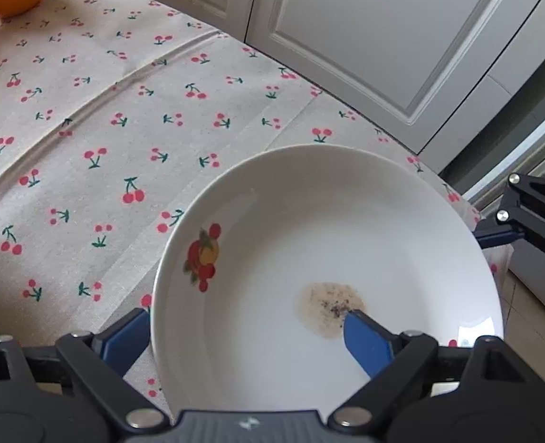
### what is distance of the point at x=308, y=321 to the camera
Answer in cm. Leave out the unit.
16.8

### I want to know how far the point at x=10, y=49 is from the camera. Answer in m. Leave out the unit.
0.215

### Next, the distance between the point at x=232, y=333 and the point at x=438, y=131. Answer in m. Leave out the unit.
0.823

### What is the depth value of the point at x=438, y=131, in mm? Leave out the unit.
797

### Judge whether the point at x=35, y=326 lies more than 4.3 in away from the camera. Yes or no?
yes

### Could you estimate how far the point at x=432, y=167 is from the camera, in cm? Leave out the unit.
88.7

